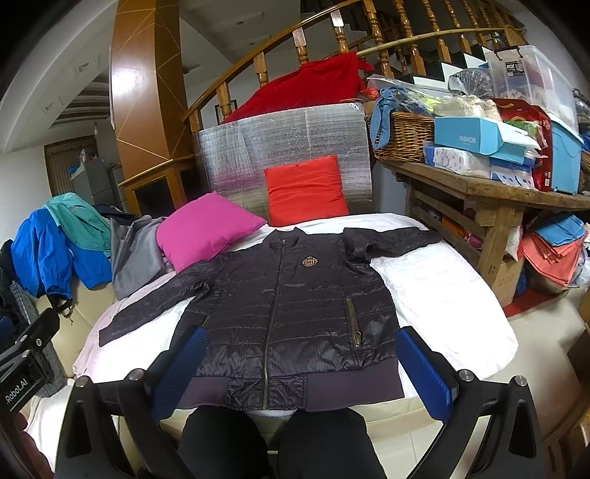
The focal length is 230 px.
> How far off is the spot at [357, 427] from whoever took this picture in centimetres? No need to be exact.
28 cm
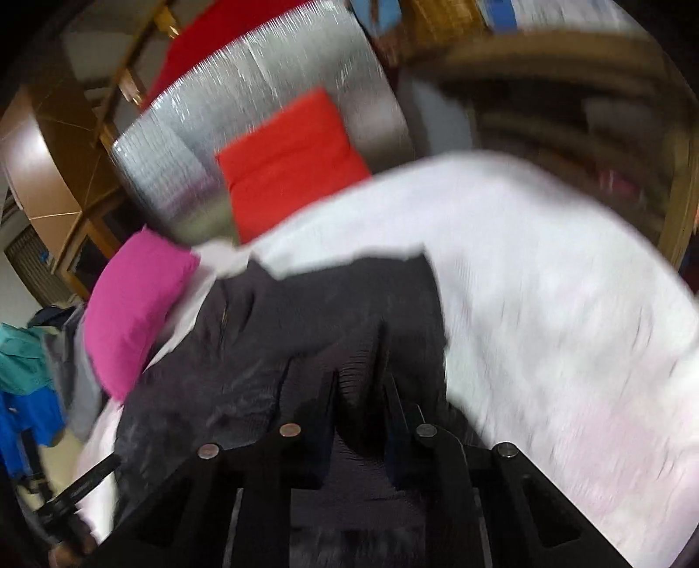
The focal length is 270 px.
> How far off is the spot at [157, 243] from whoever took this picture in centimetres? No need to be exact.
48 cm
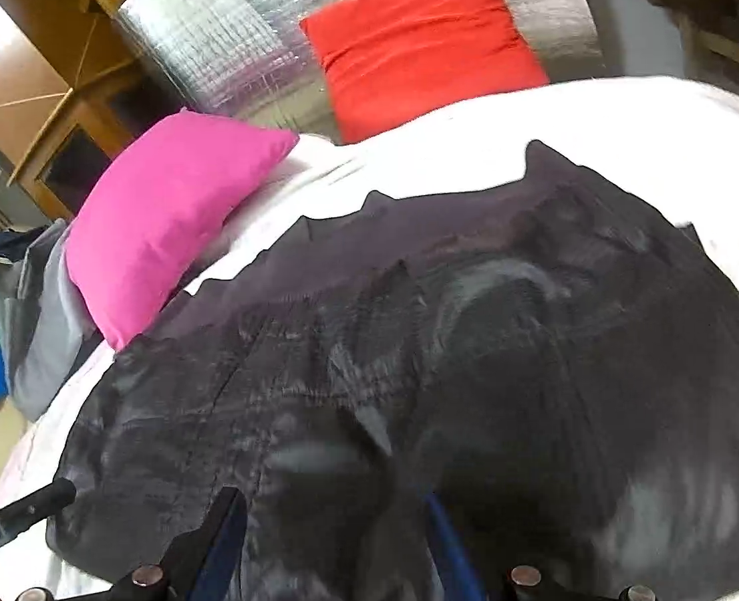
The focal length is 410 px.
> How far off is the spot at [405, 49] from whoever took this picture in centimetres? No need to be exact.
65 cm
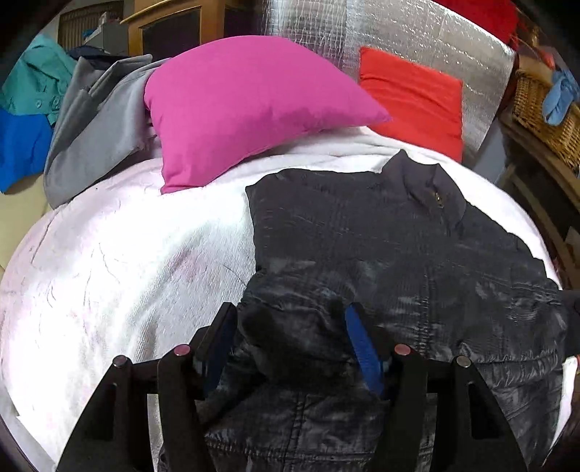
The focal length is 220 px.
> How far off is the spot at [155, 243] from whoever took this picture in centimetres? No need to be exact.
22 cm
